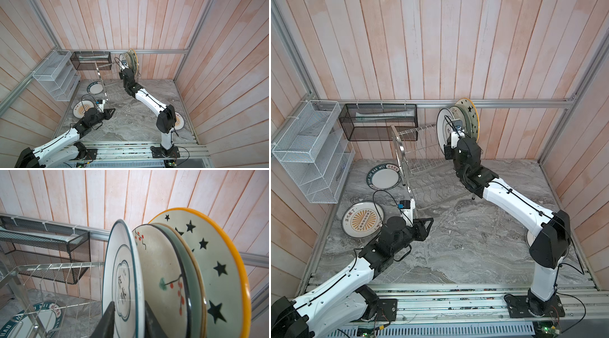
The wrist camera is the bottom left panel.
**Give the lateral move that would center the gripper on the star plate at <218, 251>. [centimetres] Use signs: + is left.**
-8.5

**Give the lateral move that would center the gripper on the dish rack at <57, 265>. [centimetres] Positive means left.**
18.6

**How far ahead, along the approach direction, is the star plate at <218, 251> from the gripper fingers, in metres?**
0.019

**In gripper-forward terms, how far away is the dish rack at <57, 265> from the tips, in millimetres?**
140

